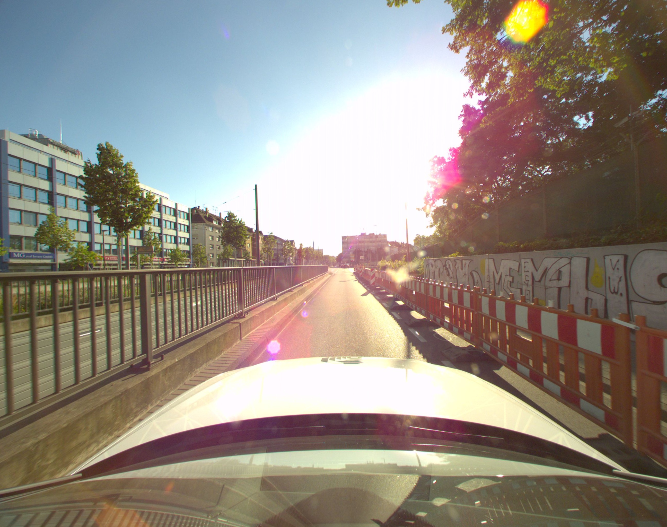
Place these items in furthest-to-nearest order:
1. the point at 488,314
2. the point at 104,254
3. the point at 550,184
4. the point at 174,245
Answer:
the point at 174,245 > the point at 104,254 > the point at 550,184 > the point at 488,314

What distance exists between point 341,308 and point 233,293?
14.4ft

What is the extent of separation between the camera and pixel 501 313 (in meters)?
3.35

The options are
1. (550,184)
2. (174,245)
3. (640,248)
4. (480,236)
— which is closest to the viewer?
(640,248)

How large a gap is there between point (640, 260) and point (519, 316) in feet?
9.84

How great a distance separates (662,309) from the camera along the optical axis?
3794 mm

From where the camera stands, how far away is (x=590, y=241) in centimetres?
507

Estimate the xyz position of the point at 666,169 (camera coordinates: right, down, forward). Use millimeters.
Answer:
(6657, -1862, 5067)

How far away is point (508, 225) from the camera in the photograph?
9.89 meters

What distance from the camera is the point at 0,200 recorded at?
30206mm

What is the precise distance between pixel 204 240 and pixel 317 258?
33777mm

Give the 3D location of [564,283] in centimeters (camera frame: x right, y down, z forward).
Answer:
(494, 47, 543)

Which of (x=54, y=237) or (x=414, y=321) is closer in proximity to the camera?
(x=414, y=321)

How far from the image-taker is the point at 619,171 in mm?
5915

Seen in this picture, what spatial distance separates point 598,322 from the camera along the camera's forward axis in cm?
208

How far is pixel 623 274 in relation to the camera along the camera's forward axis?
4274mm

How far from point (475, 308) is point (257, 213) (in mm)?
24975

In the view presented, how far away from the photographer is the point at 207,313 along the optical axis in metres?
3.78

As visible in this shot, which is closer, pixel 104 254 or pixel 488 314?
pixel 488 314

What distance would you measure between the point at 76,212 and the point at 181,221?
2491 cm

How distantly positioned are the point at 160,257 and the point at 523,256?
66.4 meters

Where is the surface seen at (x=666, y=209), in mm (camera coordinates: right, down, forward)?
(6686, -1052, 5082)
